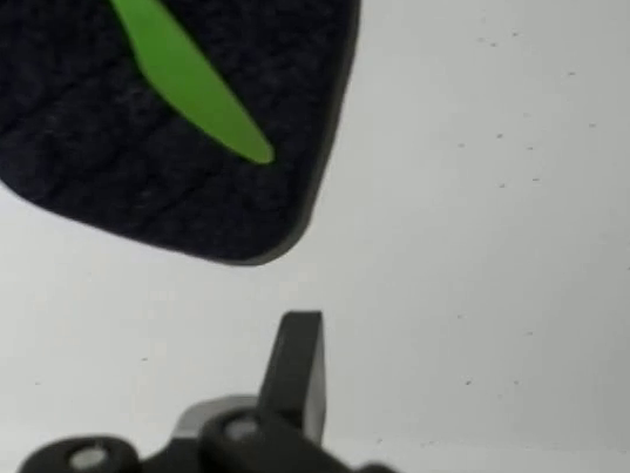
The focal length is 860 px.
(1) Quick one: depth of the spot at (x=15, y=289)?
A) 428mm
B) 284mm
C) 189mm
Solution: A)
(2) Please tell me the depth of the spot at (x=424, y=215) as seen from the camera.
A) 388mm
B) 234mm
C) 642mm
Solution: A)
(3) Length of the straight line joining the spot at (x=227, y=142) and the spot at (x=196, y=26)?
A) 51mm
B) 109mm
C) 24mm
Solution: A)
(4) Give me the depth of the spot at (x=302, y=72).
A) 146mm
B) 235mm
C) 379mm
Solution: C)
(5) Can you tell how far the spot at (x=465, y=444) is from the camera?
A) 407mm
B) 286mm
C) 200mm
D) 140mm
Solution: A)
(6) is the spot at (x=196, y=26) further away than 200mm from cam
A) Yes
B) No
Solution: A)
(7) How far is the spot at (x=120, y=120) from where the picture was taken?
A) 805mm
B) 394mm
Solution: B)
